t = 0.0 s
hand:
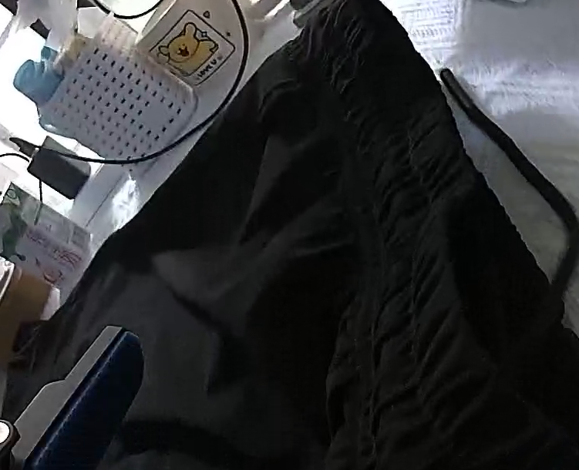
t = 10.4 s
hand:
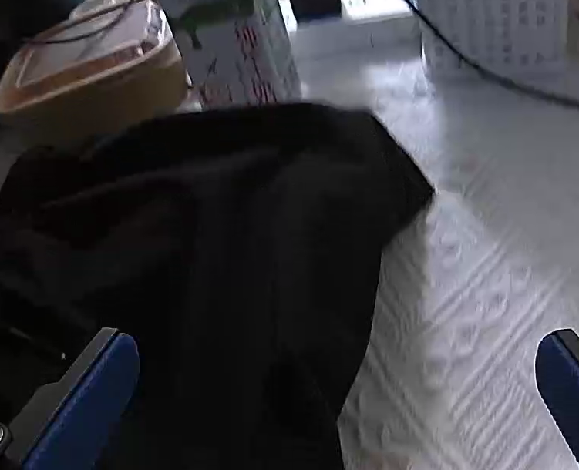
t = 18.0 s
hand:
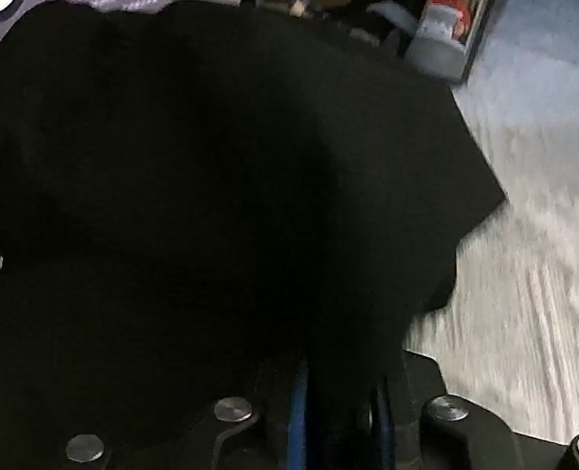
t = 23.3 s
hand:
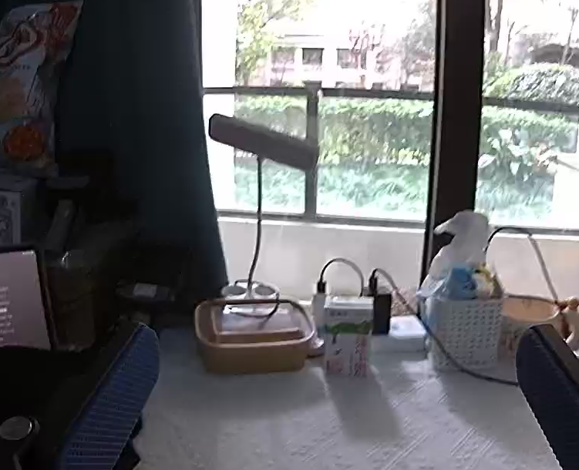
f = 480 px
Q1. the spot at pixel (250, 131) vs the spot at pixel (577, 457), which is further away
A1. spot at pixel (250, 131)

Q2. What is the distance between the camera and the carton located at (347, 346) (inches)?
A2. 25.1

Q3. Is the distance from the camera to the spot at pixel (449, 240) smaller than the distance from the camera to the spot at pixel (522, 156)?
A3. Yes

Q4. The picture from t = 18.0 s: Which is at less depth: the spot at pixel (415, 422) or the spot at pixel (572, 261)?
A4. spot at pixel (415, 422)

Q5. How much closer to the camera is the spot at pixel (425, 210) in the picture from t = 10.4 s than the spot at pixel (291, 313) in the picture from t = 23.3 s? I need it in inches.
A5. 18.5

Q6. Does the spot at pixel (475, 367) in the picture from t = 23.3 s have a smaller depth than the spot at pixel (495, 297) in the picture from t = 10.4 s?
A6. No

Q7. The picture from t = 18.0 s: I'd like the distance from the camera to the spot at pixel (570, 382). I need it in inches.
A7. 4.9

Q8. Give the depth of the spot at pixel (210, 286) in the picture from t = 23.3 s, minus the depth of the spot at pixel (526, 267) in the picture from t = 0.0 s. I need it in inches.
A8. 25.1

